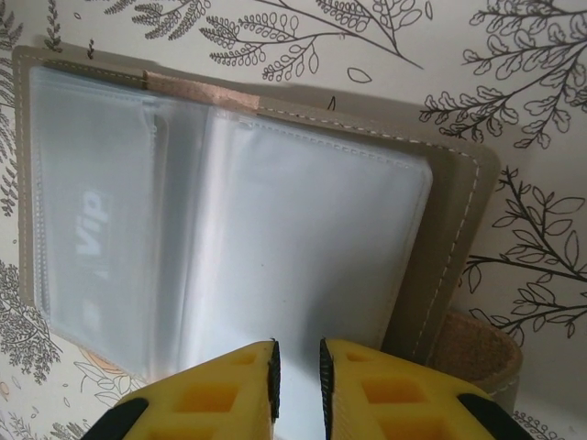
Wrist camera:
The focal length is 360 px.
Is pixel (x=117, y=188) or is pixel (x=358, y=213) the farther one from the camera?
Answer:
pixel (x=117, y=188)
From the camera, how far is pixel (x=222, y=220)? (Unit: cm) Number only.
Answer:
10.1
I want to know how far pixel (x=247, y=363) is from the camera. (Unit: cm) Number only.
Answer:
7.7
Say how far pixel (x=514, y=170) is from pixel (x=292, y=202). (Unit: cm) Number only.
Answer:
5.1
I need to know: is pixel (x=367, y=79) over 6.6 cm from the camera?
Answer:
Yes.
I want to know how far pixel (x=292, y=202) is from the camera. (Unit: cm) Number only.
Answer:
8.9
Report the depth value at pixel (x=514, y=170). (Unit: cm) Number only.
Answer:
7.9
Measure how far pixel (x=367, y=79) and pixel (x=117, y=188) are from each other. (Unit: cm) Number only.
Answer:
8.1
